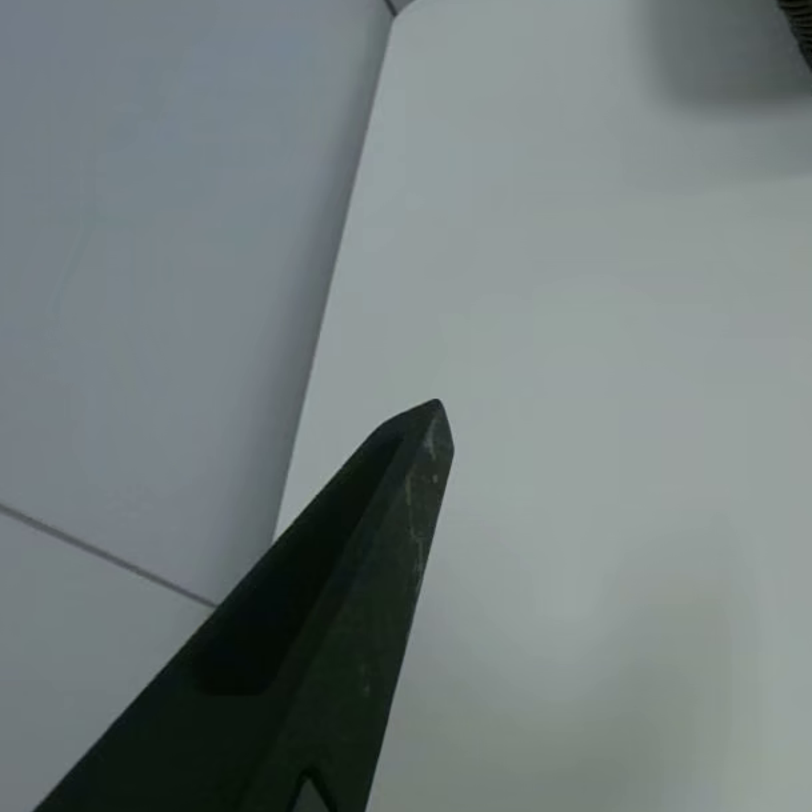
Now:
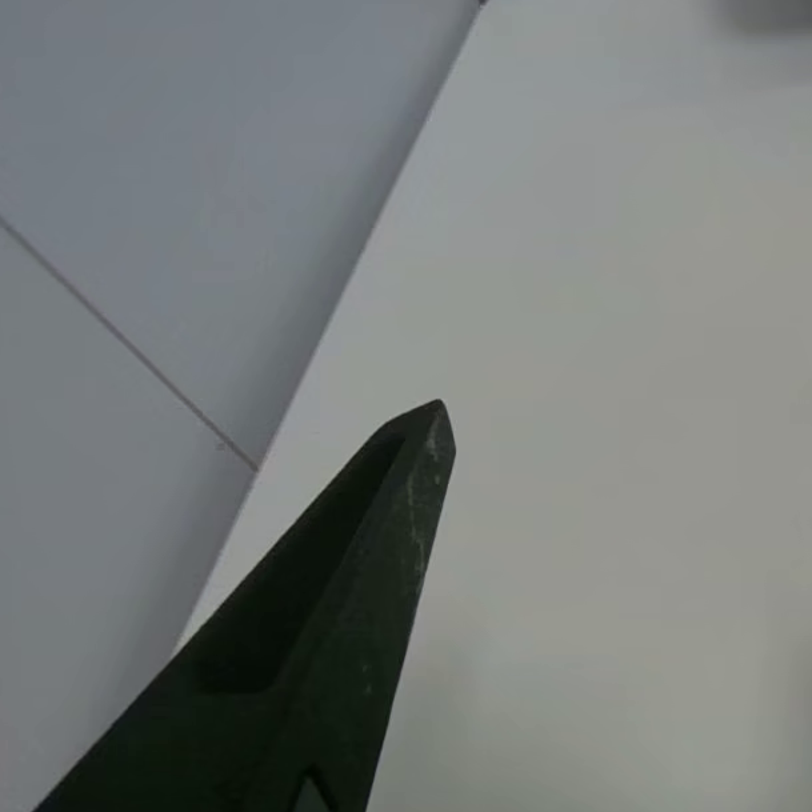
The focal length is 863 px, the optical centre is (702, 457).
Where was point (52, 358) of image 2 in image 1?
[52, 604]
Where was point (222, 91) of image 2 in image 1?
[157, 248]
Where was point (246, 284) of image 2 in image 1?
[208, 442]
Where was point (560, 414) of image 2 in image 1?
[538, 586]
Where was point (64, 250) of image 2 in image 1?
[43, 493]
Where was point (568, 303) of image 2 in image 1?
[532, 451]
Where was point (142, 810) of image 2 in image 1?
on the gripper
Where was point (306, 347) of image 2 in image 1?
[270, 476]
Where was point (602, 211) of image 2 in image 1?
[554, 335]
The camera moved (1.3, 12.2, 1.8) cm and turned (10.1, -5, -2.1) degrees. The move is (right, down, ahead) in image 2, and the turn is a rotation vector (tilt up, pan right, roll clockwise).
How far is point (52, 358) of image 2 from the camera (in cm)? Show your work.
In image 1: (52, 604)
Lens distortion: too large to triangulate
Depth by eye ≈ 26.7 cm
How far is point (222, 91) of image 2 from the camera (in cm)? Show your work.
In image 1: (157, 248)
Lens distortion: small
Corrected for the turn = (157, 248) rotated by (-10.1, 5, 2.1) degrees = (275, 393)
Disparity in y = 393 - 91 = 302 px
Pixels from centre = 393 - 457 = -64 px
Depth = (focal length · move down - pixels from centre · move ahead) / disparity = (863 · 12.2 - (-64) · 1.8) / 302 = (10528.6 - (-115.2)) / 302 = 10643.8 / 302 = 35.2 cm
